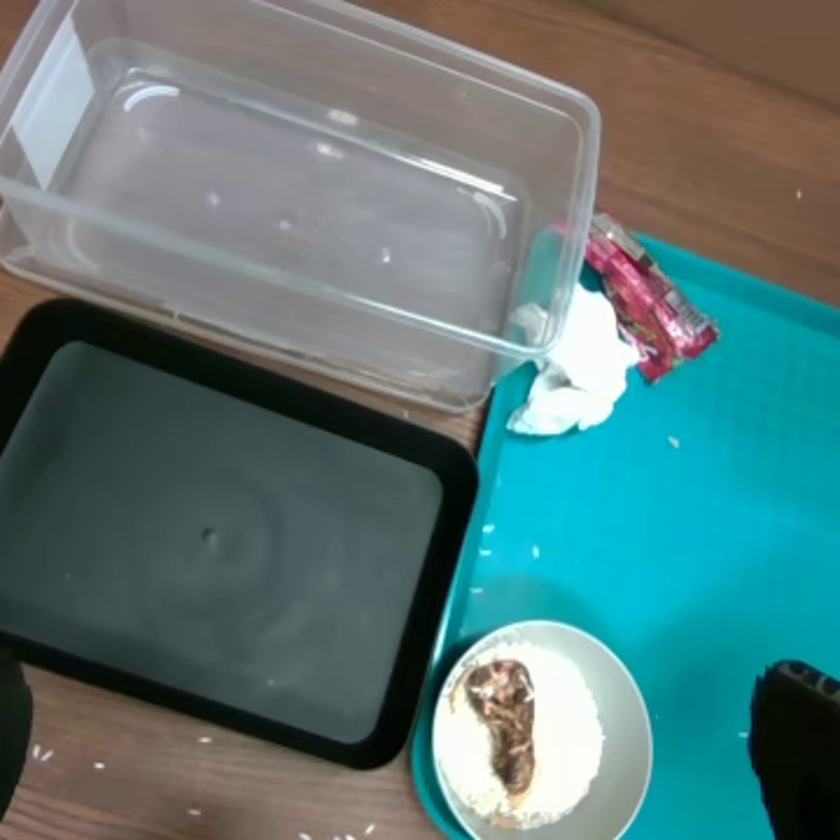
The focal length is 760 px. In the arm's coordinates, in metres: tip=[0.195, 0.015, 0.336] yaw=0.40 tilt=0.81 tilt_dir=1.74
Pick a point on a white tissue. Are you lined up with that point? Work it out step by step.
White tissue: at (575, 393)
Where the gripper would land if lowered vertically: (248, 678)
Offset right in the image ≈ 0.189 m
Offset up in the image ≈ 0.171 m
Image right, in the arm's axes = (cos(yaw), sin(yaw)) = (cos(0.40), sin(0.40)) = (0.921, 0.389)
Image up, in the arm's axes = (-sin(yaw), cos(yaw)) = (-0.389, 0.921)
Move = offset right · image right + offset up · image up = 0.189 · (0.921, 0.389) + 0.171 · (-0.389, 0.921) = (0.108, 0.231) m
New position = tip + move = (0.195, 0.015) + (0.108, 0.231) = (0.303, 0.246) m
Distance to move = √(0.108² + 0.231²) = 0.255 m
Lined up (within 0.02 m)? 0.255 ≥ 0.02, so no
